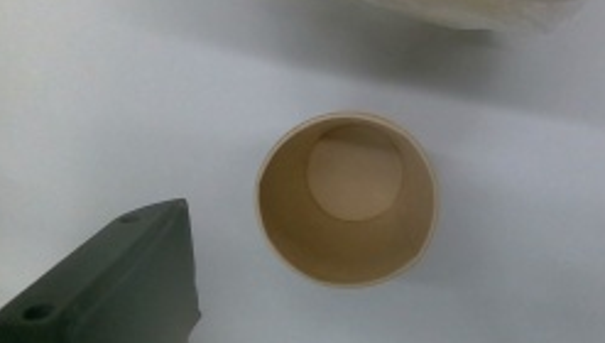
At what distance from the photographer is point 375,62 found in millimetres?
278

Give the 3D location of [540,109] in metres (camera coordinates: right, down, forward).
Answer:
(0.126, -0.033, 0.269)

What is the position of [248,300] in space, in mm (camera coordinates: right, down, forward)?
(-30, 74, 310)

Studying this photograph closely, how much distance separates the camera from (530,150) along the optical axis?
0.273m

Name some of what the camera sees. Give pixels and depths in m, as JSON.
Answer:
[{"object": "cup", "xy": [346, 199], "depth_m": 0.289}]

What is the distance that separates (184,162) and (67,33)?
90mm

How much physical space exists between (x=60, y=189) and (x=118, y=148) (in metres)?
0.042

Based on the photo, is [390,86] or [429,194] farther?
[390,86]

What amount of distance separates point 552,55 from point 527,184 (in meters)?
0.070

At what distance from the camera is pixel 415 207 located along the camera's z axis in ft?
0.822

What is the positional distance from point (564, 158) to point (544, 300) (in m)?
0.082

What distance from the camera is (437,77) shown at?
0.275 m

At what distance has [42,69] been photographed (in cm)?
30.5

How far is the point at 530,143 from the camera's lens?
0.273m

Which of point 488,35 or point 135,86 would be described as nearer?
point 488,35

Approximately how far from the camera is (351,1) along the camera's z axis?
275 millimetres

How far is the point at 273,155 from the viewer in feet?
0.718

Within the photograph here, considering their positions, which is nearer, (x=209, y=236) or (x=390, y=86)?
(x=390, y=86)
